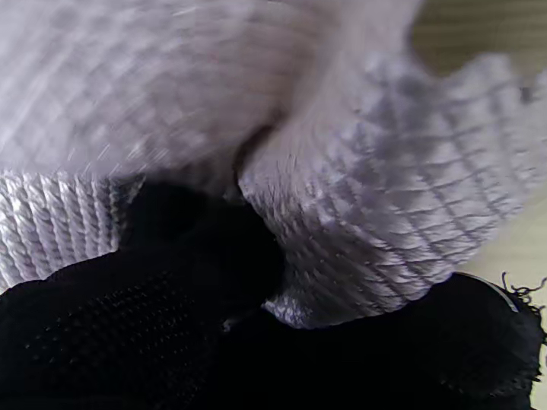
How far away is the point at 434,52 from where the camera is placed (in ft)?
0.292

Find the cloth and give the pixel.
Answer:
(88, 106)

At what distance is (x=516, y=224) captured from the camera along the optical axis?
0.390ft

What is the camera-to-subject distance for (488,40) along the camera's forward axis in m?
0.087

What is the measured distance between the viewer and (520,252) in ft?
0.413

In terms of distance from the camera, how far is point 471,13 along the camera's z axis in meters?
0.083
